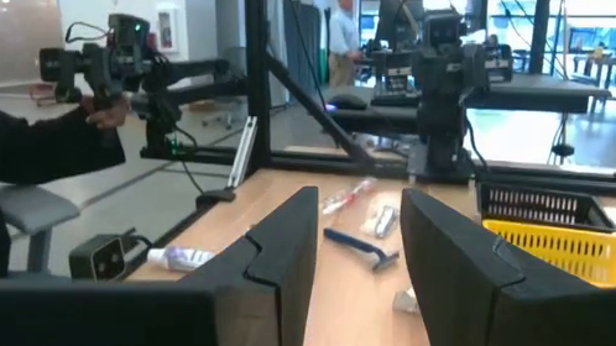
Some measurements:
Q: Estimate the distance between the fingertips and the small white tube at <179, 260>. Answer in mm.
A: 411 mm.
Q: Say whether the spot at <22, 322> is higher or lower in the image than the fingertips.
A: Lower.
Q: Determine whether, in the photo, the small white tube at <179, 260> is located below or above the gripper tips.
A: Below.
